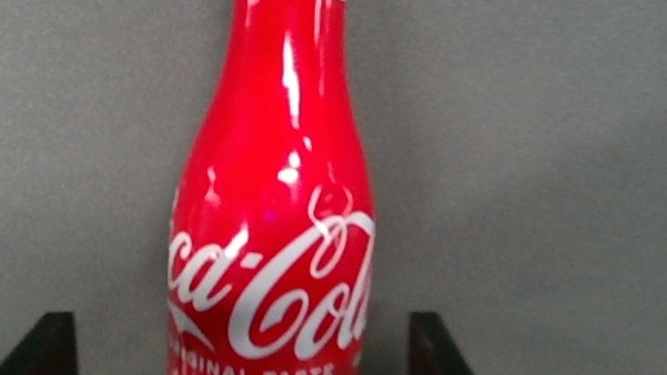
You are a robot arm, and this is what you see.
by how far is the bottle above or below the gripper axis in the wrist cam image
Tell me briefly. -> 36 mm up relative to the gripper axis.
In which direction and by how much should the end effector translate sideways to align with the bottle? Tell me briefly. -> For the bottle: 10 mm right.
